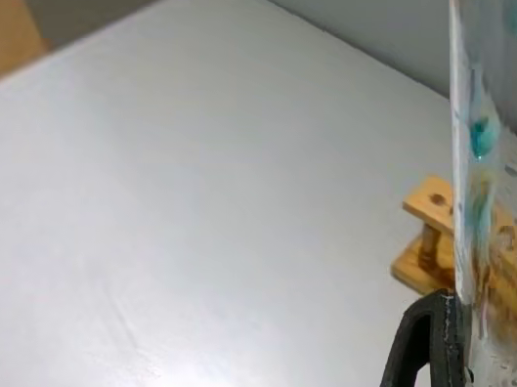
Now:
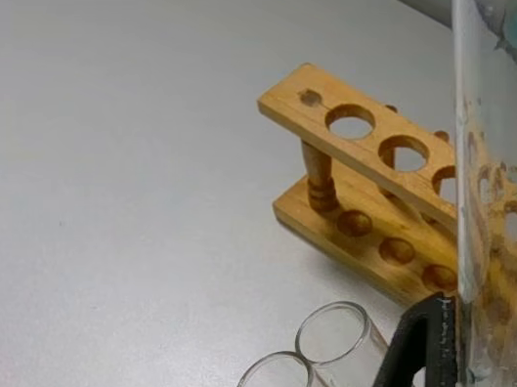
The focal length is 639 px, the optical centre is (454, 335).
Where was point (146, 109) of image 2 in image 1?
[282, 192]
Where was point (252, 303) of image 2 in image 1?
[384, 335]
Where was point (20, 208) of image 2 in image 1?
[210, 270]
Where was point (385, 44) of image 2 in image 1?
[446, 135]
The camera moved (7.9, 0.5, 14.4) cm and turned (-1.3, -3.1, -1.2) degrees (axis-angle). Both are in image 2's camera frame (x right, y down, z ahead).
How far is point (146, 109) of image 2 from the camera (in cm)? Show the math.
Match in image 1: (282, 192)
Lens distortion: small
With the camera's turn undone = (282, 192) rotated by (1.3, 3.1, 1.2) degrees = (321, 175)
Parallax in x = 321 − 146 = 175 px
Pixels from centre = 321 − 454 = -133 px
Depth = (focal length × move right − pixels from centre × move ahead) ÷ parallax = (639 × 7.9 − (-133) × 14.4) ÷ 175 = (5048.1 − (-1915.2)) ÷ 175 = 6963.3 ÷ 175 = 39.8 cm
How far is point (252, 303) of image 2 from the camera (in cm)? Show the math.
Match in image 1: (384, 335)
Lens distortion: small
With the camera's turn undone = (384, 335) rotated by (1.3, 3.1, 1.2) degrees = (419, 319)
Parallax in x = 419 − 252 = 167 px
Pixels from centre = 419 − 454 = -35 px
Depth = (focal length × move right − pixels from centre × move ahead) ÷ parallax = (639 × 7.9 − (-35) × 14.4) ÷ 167 = (5048.1 − (-504)) ÷ 167 = 5552.1 ÷ 167 = 33.2 cm
